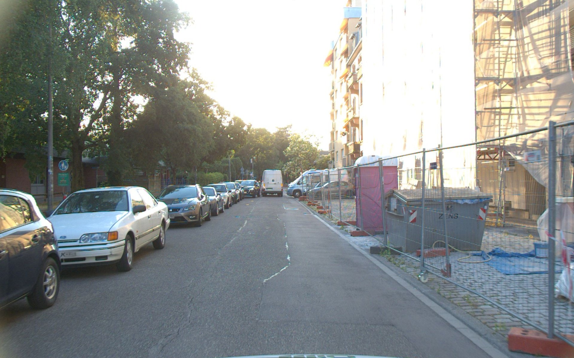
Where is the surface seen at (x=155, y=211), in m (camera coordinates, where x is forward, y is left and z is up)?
(10.43, 2.94, -0.73)

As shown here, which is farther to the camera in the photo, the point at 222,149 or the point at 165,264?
the point at 222,149

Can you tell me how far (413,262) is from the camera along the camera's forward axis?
30.2 ft

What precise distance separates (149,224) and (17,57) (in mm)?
5102

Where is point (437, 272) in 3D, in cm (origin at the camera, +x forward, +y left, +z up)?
(716, -217, -136)

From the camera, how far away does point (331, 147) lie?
234ft

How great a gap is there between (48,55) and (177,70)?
1862cm

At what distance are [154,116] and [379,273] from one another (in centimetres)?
2035

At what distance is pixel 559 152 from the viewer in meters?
4.33

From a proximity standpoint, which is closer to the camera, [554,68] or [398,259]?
[398,259]

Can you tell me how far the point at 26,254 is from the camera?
5278 millimetres

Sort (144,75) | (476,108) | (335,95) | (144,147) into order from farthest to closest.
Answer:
1. (335,95)
2. (144,147)
3. (144,75)
4. (476,108)

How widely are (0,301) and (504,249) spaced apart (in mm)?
9426

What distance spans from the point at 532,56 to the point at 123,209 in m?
12.0

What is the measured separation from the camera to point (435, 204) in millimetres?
10082

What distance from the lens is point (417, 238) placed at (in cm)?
1042

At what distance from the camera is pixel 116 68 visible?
25.0 meters

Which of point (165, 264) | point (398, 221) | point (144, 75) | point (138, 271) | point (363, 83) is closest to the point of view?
point (138, 271)

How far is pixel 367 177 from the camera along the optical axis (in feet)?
47.3

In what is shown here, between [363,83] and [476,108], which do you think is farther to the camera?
[363,83]

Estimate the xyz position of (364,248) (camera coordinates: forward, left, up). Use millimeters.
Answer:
(11574, -1750, -1646)

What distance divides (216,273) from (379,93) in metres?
27.8

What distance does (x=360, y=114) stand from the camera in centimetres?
4625
